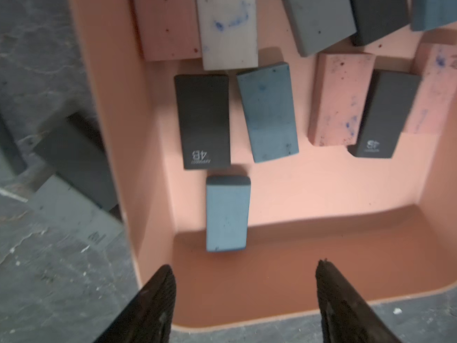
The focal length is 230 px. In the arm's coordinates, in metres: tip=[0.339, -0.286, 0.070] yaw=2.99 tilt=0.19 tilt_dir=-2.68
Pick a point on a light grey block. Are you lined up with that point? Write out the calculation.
Light grey block: at (56, 201)
Going straight down, the gripper lands at: (234, 216)
Error right in the picture: about -0.089 m
Error up in the picture: about 0.016 m
Picture right, in the arm's axes = (cos(yaw), sin(yaw)) = (cos(2.99), sin(2.99)) = (-0.989, 0.151)
Picture up, in the arm's axes = (-sin(yaw), cos(yaw)) = (-0.151, -0.989)
Move = error right * picture right + error up * picture up = -0.089 * (-0.989, 0.151) + 0.016 * (-0.151, -0.989) = (0.086, -0.029) m
Target = tip + move = (0.339, -0.286) + (0.086, -0.029) = (0.425, -0.315) m
Length of the move = sqrt(0.086^2 + (-0.029)^2) = 0.091 m
Lined up (within 0.02 m)? 0.091 >= 0.02, so no
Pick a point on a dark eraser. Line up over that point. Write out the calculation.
Dark eraser: at (203, 109)
Going straight down, the gripper lands at: (234, 216)
Error right in the picture: about -0.014 m
Error up in the picture: about 0.058 m
Picture right, in the arm's axes = (cos(yaw), sin(yaw)) = (cos(2.99), sin(2.99)) = (-0.989, 0.151)
Picture up, in the arm's axes = (-sin(yaw), cos(yaw)) = (-0.151, -0.989)
Move = error right * picture right + error up * picture up = -0.014 * (-0.989, 0.151) + 0.058 * (-0.151, -0.989) = (0.005, -0.059) m
Target = tip + move = (0.339, -0.286) + (0.005, -0.059) = (0.344, -0.345) m
Length of the move = sqrt(0.005^2 + (-0.059)^2) = 0.059 m
Lined up already (within 0.02 m)? 0.059 >= 0.02, so no
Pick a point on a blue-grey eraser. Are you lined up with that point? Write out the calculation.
Blue-grey eraser: at (266, 90)
Going straight down, the gripper lands at: (234, 216)
Error right in the picture: about 0.016 m
Error up in the picture: about 0.066 m
Picture right, in the arm's axes = (cos(yaw), sin(yaw)) = (cos(2.99), sin(2.99)) = (-0.989, 0.151)
Picture up, in the arm's axes = (-sin(yaw), cos(yaw)) = (-0.151, -0.989)
Move = error right * picture right + error up * picture up = 0.016 * (-0.989, 0.151) + 0.066 * (-0.151, -0.989) = (-0.026, -0.063) m
Target = tip + move = (0.339, -0.286) + (-0.026, -0.063) = (0.313, -0.349) m
Length of the move = sqrt((-0.026)^2 + (-0.063)^2) = 0.068 m
Lined up (within 0.02 m)? 0.068 >= 0.02, so no
